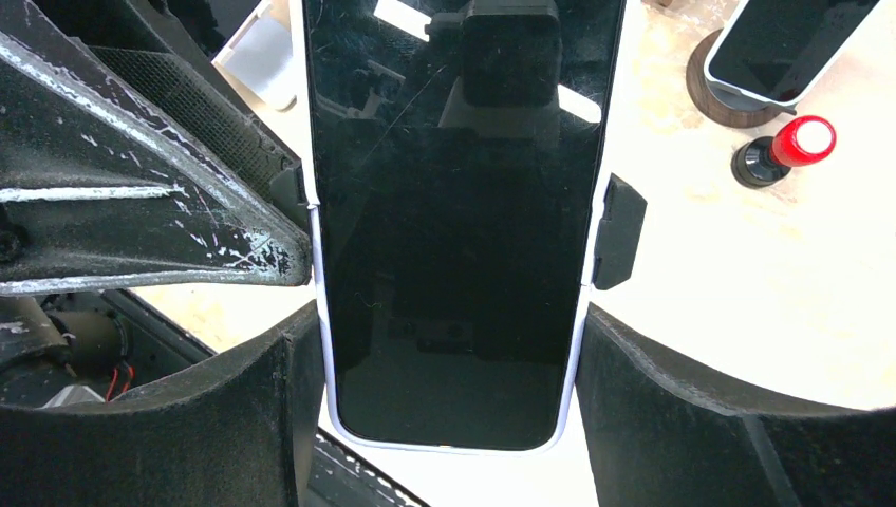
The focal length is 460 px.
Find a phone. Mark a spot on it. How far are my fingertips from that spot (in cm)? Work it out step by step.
Where the fingertips would meet: at (451, 308), depth ~ 15.0 cm
Phone: at (459, 90), depth ~ 10.4 cm
Ahead = object depth - fingertip depth = 10.4 - 15.0 = -4.6 cm
Right of the fingertips ~ 0.2 cm
Down from the fingertips ~ -5.4 cm
Distance = sqrt(ahead**2 + right**2 + down**2) = sqrt((-4.6)**2 + 0.2**2 + (-5.4)**2) = 7.1 cm
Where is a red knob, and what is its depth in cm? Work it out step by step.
Pixel: (804, 143)
Edge pixels: (803, 116), (803, 165)
Apparent span = 165 - 116 = 49 px
Real span ~ 3.4 cm
Depth = focal length * real span / apparent span = 460 * 3.4 / 49 = 31.9 cm
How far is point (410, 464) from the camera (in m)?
0.398
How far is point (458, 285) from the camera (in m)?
0.123
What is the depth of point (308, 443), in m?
0.121
